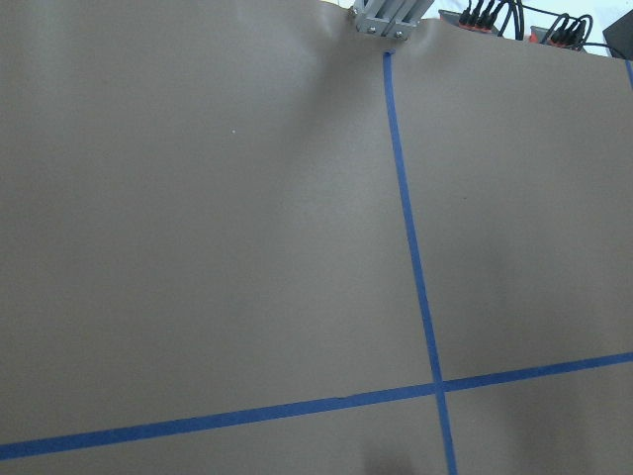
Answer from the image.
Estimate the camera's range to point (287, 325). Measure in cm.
That's 39.6 centimetres.
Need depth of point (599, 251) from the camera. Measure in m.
About 0.541 metres from the camera.
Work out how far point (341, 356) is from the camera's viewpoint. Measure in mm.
405 millimetres, roughly.
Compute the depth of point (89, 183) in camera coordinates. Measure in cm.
37.0 centimetres, roughly.
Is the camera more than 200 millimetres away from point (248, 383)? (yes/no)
yes
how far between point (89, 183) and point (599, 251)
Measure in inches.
Roughly 21.6 inches.
